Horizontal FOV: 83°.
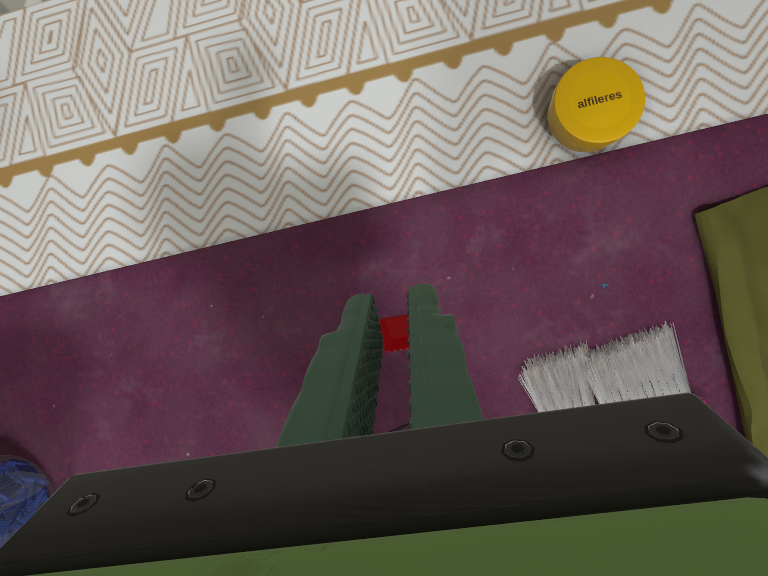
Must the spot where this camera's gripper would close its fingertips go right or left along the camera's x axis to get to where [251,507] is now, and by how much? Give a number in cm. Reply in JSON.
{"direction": "left", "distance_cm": 2.4}

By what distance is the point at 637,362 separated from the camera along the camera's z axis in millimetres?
270

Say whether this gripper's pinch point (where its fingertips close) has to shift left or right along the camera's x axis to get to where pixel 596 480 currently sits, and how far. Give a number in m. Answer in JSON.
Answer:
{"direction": "right", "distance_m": 0.023}

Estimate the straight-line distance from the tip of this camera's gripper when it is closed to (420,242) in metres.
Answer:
0.120

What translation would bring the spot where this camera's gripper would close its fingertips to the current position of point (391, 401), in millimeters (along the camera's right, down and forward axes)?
(0, 66, 109)

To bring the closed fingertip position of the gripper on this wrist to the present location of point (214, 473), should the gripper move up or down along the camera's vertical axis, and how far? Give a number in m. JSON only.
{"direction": "down", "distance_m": 0.020}

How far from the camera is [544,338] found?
0.285 metres

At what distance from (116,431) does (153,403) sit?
0.035 metres

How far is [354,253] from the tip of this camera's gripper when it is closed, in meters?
0.123

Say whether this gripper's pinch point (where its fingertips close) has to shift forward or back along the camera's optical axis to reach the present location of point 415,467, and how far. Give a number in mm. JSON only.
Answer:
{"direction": "back", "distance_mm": 120}

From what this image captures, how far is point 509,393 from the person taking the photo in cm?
28.6

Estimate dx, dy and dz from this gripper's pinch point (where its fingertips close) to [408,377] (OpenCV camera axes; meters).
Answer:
(0.012, 0.049, 0.108)

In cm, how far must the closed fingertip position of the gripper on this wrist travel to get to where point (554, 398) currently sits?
14.7

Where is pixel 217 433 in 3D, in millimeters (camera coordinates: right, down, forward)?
(-118, 103, 306)

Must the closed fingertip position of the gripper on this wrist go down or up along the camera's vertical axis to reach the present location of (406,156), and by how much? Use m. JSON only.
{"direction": "up", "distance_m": 0.103}

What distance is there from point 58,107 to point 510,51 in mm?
338

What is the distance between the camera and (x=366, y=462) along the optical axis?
2.69 inches

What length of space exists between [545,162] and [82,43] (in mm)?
357

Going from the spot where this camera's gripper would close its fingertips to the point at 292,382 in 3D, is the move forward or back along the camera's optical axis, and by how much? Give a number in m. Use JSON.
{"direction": "forward", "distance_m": 0.116}

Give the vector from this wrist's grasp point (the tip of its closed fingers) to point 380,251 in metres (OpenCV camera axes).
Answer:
(-0.007, -0.037, 0.113)
